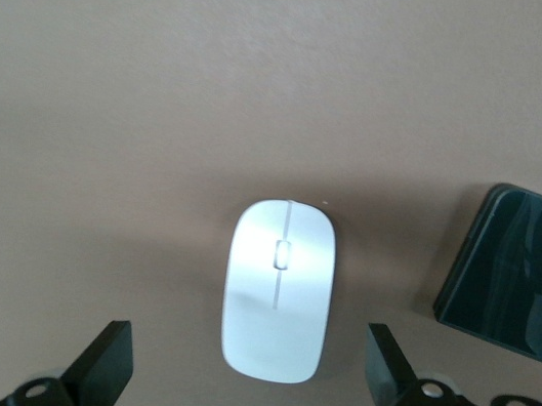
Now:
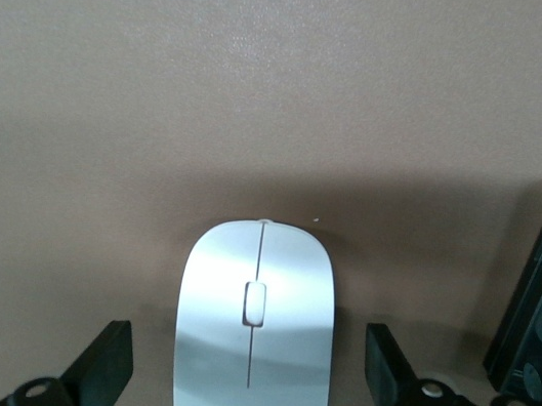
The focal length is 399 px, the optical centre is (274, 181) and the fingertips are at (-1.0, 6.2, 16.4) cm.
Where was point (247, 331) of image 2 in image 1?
[276, 274]
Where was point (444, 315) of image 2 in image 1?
[407, 274]
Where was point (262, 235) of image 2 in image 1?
[289, 210]
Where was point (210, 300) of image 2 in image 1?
[252, 255]
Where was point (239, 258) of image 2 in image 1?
[273, 225]
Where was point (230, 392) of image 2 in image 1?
[262, 319]
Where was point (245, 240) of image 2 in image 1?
[277, 213]
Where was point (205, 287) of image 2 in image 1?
[249, 245]
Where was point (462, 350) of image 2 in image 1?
[418, 296]
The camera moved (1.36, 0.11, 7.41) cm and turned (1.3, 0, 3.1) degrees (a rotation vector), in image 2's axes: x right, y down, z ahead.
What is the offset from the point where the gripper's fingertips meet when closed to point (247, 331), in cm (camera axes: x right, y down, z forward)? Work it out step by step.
In image 1: (276, 274)
Lens distortion: small
With the camera's turn undone = (276, 274) rotated by (-1.3, 0, -3.1) degrees = (281, 283)
Shift in y = 283 - 331 = -48 px
Pixels from centre = 283 - 181 = 102 px
Depth = (focal length · move down - pixels from centre · move ahead) / shift = (399 · 0.11 - 102 · 7.41) / (-48) = (43.89 - 755.82) / (-48) = -711.93 / (-48) = 14.8 cm
Right of the camera = (x - centre x) · depth / focal length = (247 - 274) · 14.8 / 399 = -1.0 cm
Down from the camera = (y - centre y) · depth / focal length = (331 - 181) · 14.8 / 399 = 5.6 cm
From the fingertips = (right, down, depth) - fingertips = (-1.0, 5.6, 14.8) - (-1.0, 6.2, 16.4) = (0.0, -0.6, -1.6) cm
Between the fingers? yes
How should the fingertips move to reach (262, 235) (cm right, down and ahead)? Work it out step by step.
In image 1: (289, 210)
Lens distortion: small
With the camera's turn undone = (289, 210) rotated by (-1.3, 0, -3.1) degrees = (291, 218)
Shift in x = 291 - 262 = 29 px
Pixels from centre = 291 - 274 = 17 px
Depth = (focal length · move right - pixels from centre · move ahead) / shift = (399 · 1.36 - 17 · 7.41) / 29 = (542.64 - 125.97) / 29 = 416.67 / 29 = 14.4 cm
Right of the camera = (x - centre x) · depth / focal length = (262 - 274) · 14.4 / 399 = -0.4 cm
Down from the camera = (y - centre y) · depth / focal length = (235 - 181) · 14.4 / 399 = 1.9 cm
From the fingertips = (right, down, depth) - fingertips = (-0.4, 1.9, 14.4) - (-1.0, 6.2, 16.4) = (0.6, -4.3, -2.0) cm
Between the fingers? no
